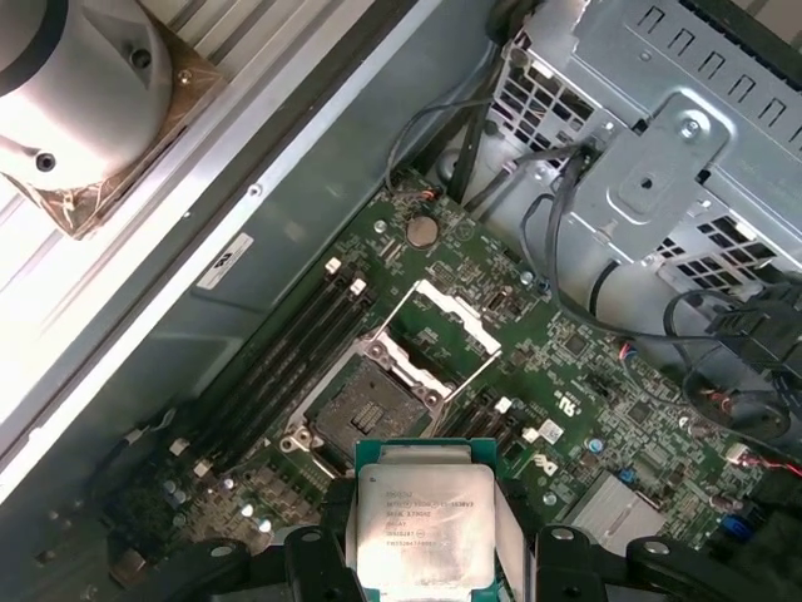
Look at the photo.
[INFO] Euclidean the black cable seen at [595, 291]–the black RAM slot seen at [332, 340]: 17.4 centimetres
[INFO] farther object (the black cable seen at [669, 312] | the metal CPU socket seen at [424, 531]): The black cable
